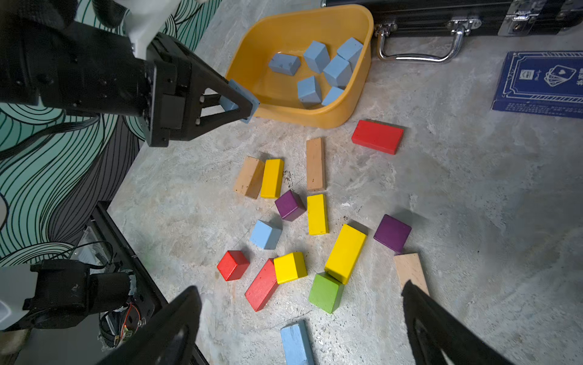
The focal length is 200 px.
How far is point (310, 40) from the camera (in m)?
0.37
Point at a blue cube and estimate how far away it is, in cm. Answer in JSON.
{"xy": [316, 56], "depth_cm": 33.4}
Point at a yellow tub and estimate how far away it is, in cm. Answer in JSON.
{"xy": [284, 33], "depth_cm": 38.1}
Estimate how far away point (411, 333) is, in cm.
9.0
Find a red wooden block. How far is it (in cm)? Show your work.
Position in the image: (375, 136)
Edge pixels: (354, 129), (399, 142)
Apparent span = √((399 - 354)² + (142 - 129)²) = 47 px
True span ≈ 5.9 cm
Distance = focal length × true span / apparent span = 200 × 5.9 / 47 = 25.1 cm
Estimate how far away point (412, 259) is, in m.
0.22
